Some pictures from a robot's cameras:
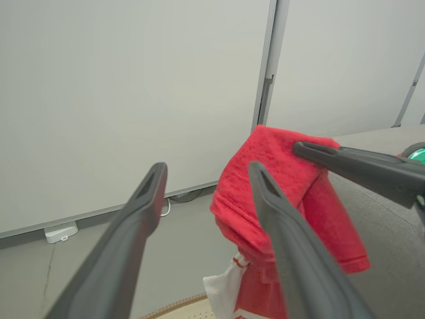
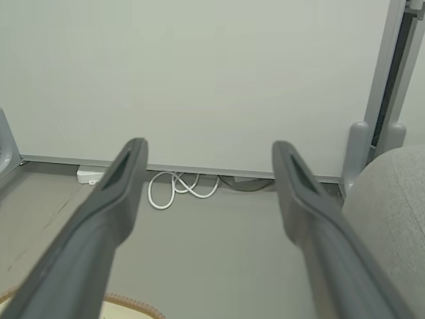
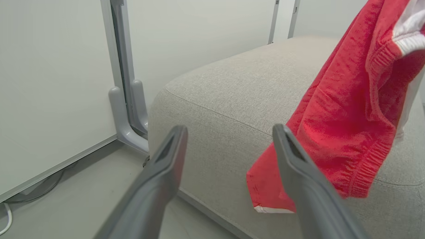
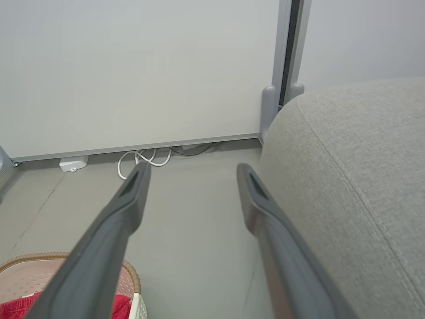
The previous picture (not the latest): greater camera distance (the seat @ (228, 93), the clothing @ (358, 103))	the seat
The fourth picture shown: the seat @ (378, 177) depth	20.6 centimeters
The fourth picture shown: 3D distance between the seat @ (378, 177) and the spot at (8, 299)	60.3 centimeters
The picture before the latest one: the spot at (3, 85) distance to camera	50.1 centimeters
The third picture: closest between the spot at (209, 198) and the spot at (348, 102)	the spot at (348, 102)
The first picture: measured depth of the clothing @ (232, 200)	16.1 centimeters
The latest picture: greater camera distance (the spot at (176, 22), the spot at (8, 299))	the spot at (176, 22)
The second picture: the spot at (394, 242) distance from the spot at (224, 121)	49.5 centimeters
